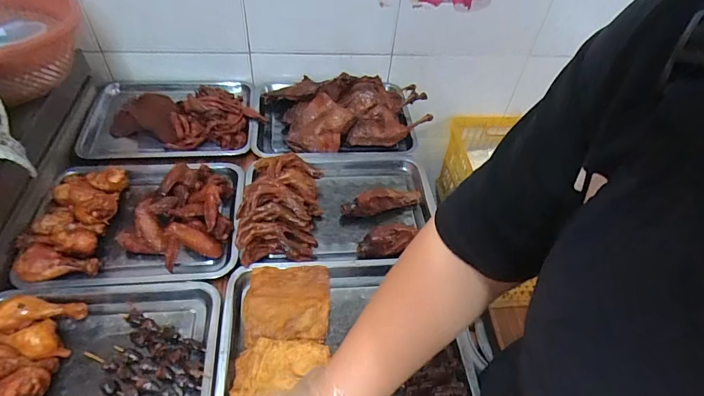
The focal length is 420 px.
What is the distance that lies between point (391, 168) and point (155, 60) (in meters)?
0.561

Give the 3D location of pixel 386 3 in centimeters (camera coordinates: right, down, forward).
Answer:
(7.3, -41.9, 92.2)

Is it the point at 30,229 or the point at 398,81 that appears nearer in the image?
the point at 30,229

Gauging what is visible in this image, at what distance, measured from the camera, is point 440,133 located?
1.169 metres

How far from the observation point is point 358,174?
0.857 m

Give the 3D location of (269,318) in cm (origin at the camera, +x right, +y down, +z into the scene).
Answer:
(-12.2, 17.8, 61.3)

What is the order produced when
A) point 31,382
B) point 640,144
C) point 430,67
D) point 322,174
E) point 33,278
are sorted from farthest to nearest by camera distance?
point 430,67 → point 322,174 → point 33,278 → point 31,382 → point 640,144

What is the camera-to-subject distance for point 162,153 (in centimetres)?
82.5

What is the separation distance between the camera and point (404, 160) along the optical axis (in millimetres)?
880

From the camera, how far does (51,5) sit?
77.2 cm

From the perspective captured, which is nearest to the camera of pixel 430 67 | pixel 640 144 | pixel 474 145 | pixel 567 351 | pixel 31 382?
pixel 640 144

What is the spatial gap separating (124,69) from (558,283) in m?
0.974

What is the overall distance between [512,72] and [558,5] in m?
0.168

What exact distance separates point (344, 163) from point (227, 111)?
264mm

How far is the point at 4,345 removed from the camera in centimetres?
53.5

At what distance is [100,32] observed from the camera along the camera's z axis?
84.3 centimetres

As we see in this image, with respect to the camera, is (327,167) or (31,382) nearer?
(31,382)

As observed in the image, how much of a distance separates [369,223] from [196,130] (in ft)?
1.324

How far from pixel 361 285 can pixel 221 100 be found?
1.583ft

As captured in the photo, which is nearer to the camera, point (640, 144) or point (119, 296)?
point (640, 144)

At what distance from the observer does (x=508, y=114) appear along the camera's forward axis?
46.29 inches

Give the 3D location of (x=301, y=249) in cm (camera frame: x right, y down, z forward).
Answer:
(-8.5, 8.5, 69.2)

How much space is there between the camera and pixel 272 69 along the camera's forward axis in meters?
1.005
